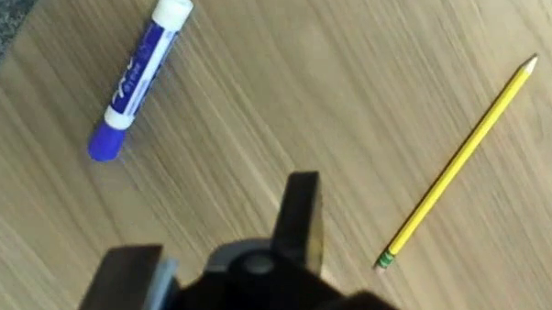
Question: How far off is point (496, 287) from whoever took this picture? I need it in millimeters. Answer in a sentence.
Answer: The camera is separated from point (496, 287) by 478 mm.

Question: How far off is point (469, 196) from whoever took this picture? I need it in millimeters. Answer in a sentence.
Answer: The camera is separated from point (469, 196) by 448 mm.

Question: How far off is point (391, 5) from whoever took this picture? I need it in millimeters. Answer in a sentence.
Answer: The camera is separated from point (391, 5) by 399 mm.

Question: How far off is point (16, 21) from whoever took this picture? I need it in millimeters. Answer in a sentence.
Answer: The camera is separated from point (16, 21) by 1277 mm.

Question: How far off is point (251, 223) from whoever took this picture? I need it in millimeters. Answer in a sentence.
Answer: The camera is separated from point (251, 223) by 475 mm.

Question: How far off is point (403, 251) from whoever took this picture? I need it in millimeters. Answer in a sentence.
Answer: The camera is separated from point (403, 251) by 474 mm.

